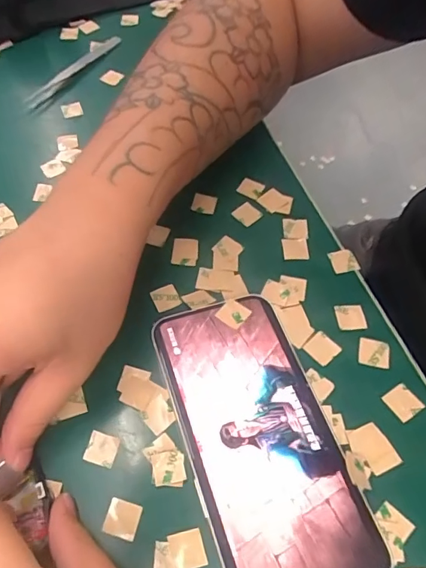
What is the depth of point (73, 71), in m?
0.380
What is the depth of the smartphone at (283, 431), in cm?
22.9
